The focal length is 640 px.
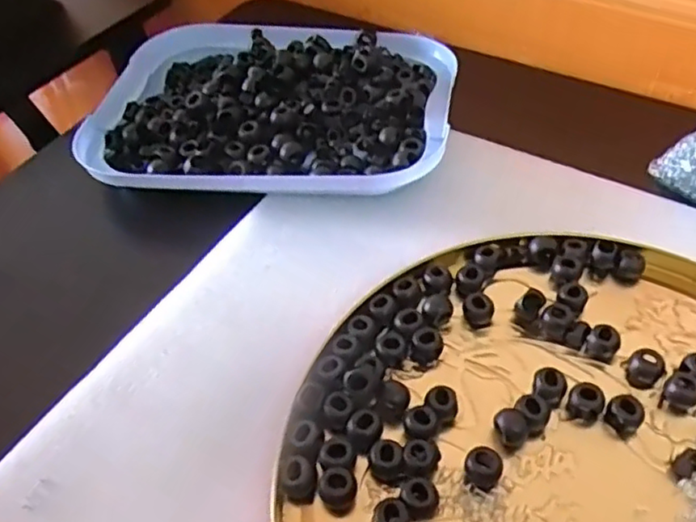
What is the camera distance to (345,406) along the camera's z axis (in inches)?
12.51

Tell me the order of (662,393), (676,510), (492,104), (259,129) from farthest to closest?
(492,104), (259,129), (662,393), (676,510)

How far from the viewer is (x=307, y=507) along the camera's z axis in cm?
30.3

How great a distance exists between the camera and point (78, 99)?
0.587m

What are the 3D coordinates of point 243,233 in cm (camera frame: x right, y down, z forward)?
(-6.6, -1.8, 41.3)

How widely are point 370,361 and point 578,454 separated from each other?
11.2 centimetres

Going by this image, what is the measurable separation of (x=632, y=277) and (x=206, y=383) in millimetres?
252

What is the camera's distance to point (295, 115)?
443 mm

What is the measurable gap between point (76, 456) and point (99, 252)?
0.200 meters

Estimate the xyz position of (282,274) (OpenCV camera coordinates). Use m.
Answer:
(-0.039, 0.008, 0.395)

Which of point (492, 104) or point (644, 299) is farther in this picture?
point (492, 104)

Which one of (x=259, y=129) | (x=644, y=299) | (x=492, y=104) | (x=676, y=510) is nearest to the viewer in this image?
(x=676, y=510)

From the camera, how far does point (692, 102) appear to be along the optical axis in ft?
1.581

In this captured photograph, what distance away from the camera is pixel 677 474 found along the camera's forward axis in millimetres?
296

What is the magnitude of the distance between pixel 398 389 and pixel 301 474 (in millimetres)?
63

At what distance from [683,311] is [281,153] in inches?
10.48

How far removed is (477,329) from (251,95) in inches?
9.02

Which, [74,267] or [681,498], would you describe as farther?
[74,267]

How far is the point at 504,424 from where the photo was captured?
310mm

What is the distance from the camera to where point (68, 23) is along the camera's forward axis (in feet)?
2.041

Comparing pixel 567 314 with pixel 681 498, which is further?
pixel 567 314

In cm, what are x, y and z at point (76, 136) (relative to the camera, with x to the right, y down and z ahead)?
(-17.9, -8.2, 43.7)

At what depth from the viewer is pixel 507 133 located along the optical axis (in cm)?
67.0
